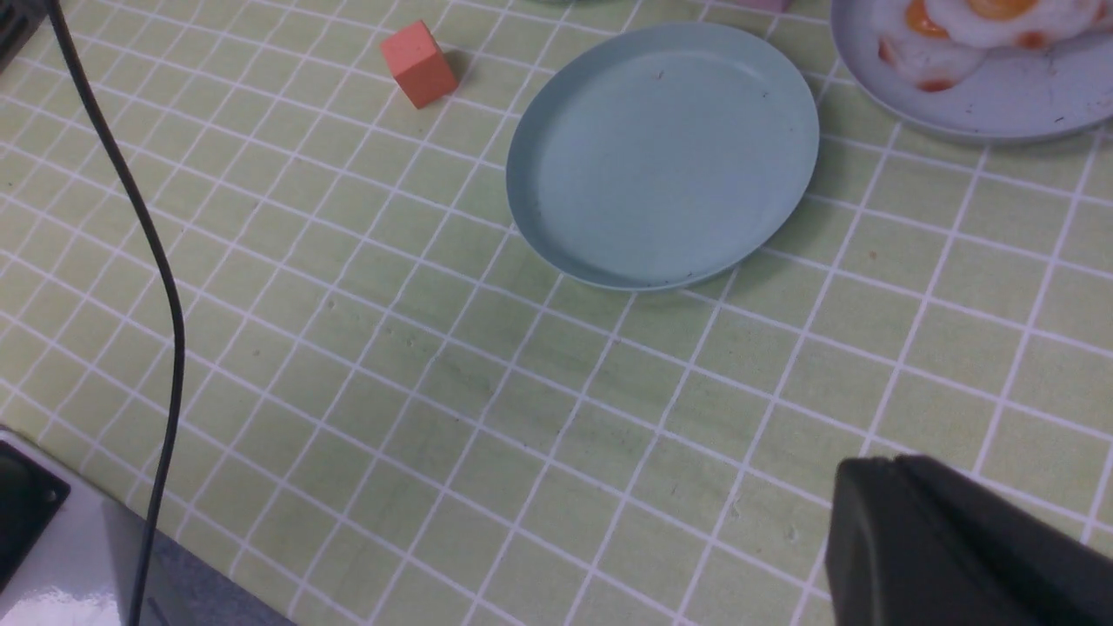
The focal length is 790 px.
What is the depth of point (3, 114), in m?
0.704
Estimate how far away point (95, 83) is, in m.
0.682
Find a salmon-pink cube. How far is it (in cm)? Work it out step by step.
Position in the image: (423, 75)
Edge pixels: (394, 78), (442, 52)
Size in the image = √((442 - 394)² + (78 - 52)²) = 55 px
Real size ≈ 3.6 cm
Distance from the camera = focal length × real size / size in the image = 790 × 3.6 / 55 = 51.7 cm
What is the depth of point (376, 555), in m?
0.433
